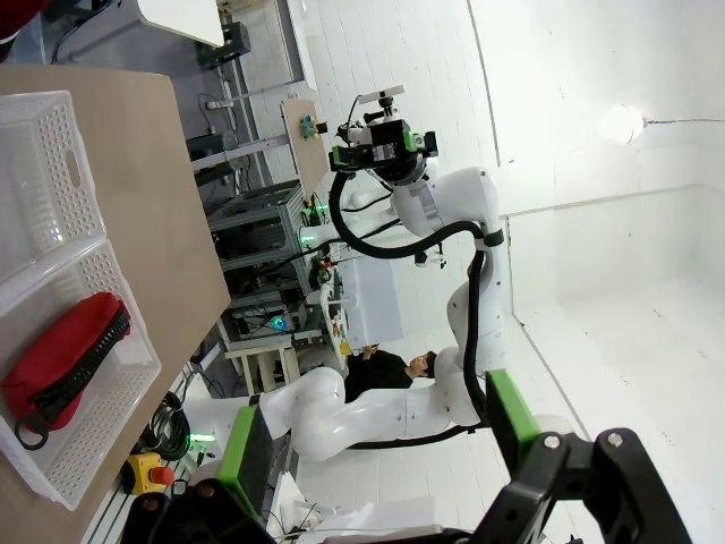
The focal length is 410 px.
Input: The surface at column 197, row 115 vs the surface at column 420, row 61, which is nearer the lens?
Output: The nearer one is the surface at column 197, row 115.
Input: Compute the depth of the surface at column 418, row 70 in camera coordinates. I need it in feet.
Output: Around 12.1 feet.
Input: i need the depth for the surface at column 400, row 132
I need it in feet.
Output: 1.9 feet from the camera.
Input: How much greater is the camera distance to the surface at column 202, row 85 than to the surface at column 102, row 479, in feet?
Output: Estimated 8.6 feet.
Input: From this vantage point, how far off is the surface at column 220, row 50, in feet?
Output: Depth: 10.1 feet.
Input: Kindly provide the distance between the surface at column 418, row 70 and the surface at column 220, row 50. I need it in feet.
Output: About 6.2 feet.
